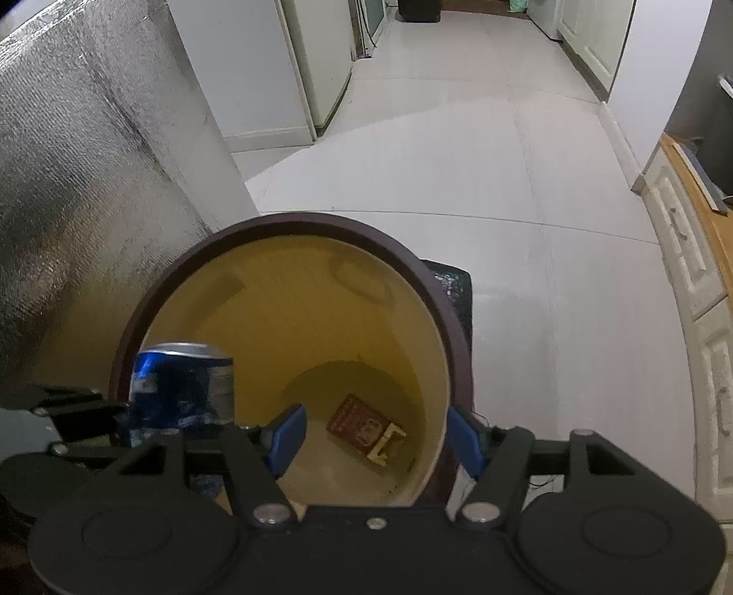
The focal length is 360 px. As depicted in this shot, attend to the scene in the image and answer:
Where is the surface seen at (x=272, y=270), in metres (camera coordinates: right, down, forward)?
(-0.079, -0.023, 0.293)

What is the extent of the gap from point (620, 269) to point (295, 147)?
3.440ft

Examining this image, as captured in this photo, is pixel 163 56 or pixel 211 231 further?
pixel 211 231

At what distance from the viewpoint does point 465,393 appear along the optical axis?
179 mm

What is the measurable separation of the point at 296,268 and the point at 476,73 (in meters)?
1.464

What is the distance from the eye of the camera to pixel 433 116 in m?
1.114

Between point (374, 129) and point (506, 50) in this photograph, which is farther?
point (506, 50)

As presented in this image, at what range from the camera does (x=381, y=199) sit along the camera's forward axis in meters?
0.941

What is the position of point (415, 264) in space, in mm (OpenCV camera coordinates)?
(30, -20, 220)

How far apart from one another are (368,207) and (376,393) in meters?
0.617

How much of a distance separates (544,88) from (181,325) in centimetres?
158.0

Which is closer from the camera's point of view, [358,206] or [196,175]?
[196,175]

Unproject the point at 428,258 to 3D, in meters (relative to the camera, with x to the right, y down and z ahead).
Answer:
(0.146, -0.093, 0.833)

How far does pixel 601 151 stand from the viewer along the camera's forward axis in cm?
97.1

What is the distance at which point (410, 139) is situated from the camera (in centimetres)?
105.9

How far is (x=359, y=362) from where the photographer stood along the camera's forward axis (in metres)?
0.451

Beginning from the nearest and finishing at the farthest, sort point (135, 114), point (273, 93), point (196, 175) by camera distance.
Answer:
point (135, 114) → point (196, 175) → point (273, 93)

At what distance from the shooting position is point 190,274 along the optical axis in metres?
0.257

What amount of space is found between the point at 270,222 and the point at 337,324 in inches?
5.73

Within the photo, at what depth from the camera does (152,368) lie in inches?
6.32

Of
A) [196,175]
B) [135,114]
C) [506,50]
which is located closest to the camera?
[135,114]

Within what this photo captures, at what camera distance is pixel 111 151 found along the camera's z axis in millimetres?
252

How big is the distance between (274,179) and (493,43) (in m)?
1.437
